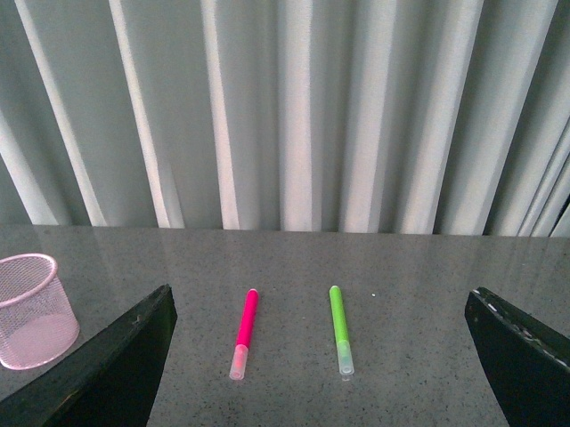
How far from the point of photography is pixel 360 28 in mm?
503

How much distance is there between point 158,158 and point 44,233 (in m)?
0.27

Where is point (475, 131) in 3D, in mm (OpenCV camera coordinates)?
(300, -137, 558)

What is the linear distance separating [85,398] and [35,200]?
738 mm

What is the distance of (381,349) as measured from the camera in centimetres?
41.7

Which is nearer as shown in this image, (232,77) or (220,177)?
(232,77)

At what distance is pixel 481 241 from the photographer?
2.049ft

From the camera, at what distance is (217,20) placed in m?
0.47

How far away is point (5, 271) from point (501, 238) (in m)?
0.75

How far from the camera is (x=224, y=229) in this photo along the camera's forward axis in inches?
26.14

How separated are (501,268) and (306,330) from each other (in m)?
0.34

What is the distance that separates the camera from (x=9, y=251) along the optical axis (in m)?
0.61

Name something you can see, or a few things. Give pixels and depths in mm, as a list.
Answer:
- cup [33,310]: 365 mm
- magenta pen [245,332]: 427 mm

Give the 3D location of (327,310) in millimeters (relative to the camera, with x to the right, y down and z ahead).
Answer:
(56, 124, 476)

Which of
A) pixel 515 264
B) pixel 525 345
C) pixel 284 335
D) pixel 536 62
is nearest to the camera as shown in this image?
pixel 525 345

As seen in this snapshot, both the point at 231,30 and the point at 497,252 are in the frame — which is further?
the point at 497,252

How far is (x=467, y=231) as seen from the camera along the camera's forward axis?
0.65 m

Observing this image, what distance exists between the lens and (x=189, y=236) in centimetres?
64.5
